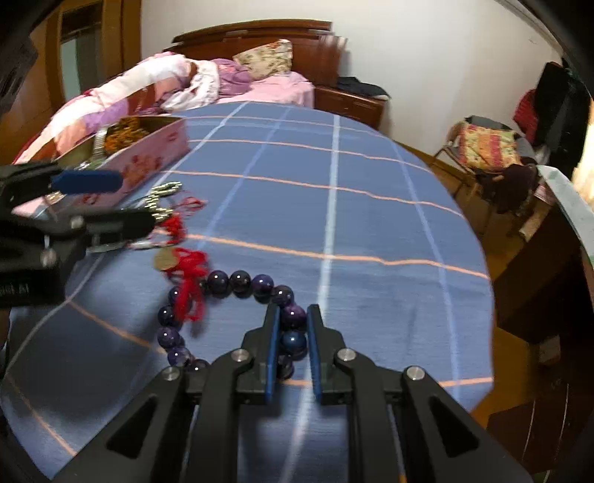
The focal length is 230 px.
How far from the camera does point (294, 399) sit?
93 mm

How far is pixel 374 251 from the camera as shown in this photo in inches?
6.40

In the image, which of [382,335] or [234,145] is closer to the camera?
[382,335]

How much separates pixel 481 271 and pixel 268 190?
0.705ft

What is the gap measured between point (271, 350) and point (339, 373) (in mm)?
28

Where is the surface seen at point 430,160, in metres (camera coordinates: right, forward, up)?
(1.312, 1.706, 0.869)

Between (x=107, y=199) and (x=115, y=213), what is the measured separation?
0.14m

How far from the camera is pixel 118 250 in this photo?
15.2 centimetres

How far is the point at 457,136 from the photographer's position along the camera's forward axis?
0.99 meters

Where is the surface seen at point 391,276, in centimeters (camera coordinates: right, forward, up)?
(7.0, 14.6, -1.6)

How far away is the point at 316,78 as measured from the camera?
138.9 centimetres

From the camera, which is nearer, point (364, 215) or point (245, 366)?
point (245, 366)

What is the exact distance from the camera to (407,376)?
2.42 inches

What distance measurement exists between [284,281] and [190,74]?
4.271 feet

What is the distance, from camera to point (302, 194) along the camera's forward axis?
20.7cm

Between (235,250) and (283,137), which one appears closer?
(235,250)

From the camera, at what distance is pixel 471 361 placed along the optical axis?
100 millimetres
